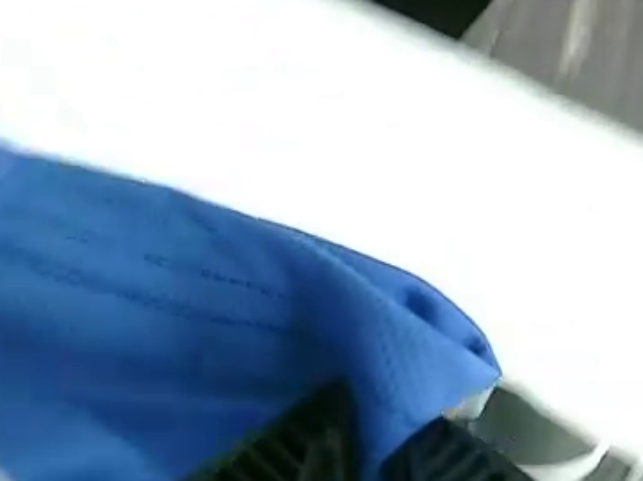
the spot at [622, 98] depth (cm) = 145
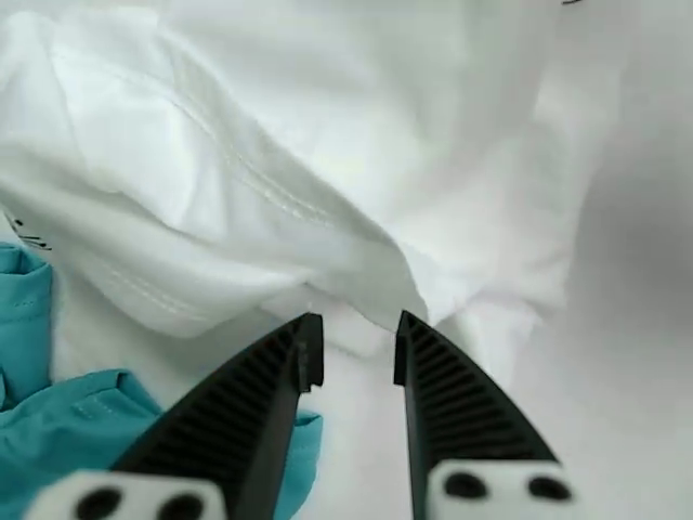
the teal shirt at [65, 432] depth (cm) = 19
